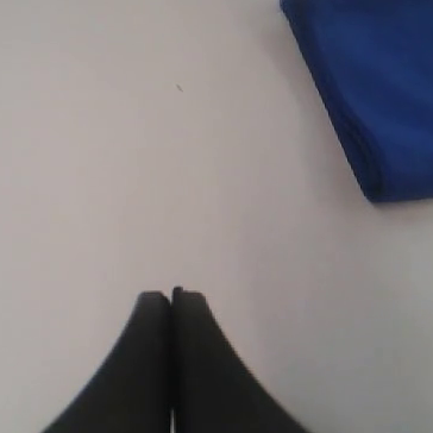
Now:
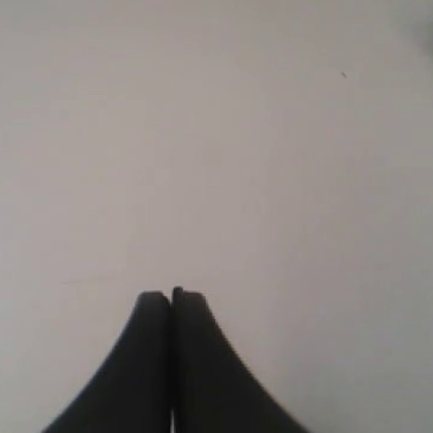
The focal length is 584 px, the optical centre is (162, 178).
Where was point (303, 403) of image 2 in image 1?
out of view
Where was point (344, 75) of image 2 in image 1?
[182, 89]
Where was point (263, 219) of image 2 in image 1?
[98, 307]
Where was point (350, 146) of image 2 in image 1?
[187, 194]
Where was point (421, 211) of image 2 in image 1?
[254, 275]
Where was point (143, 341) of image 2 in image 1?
on the gripper
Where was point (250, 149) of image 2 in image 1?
[83, 207]
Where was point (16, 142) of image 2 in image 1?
out of view
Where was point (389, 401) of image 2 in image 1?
out of view
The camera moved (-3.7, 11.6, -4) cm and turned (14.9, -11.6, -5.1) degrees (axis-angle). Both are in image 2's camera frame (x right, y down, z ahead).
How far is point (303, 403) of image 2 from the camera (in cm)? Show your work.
Match in image 1: out of view, so can't triangulate
Depth by eye ≈ 23.8 cm
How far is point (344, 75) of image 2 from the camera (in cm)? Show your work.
Match in image 1: (182, 89)
Lens distortion: small
Without the rotation = (182, 89) rotated by (-14.9, 11.6, 5.1) degrees = (304, 249)
Parallax in y = 249 - 75 = 174 px
Pixels from centre = 249 - 178 = 71 px
Depth = (focal length · move down - pixels from centre · move ahead) / parallax = (584 · 11.6 - 71 · (-4)) / 174 = (6774.4 - (-284)) / 174 = 7058.4 / 174 = 40.6 cm
